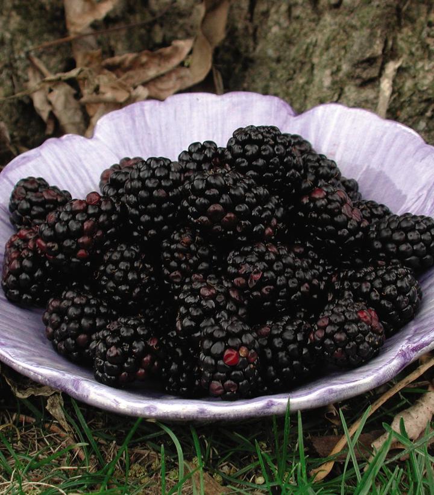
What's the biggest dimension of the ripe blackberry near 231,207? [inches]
1.2 inches
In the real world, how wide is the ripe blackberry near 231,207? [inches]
0.8 inches
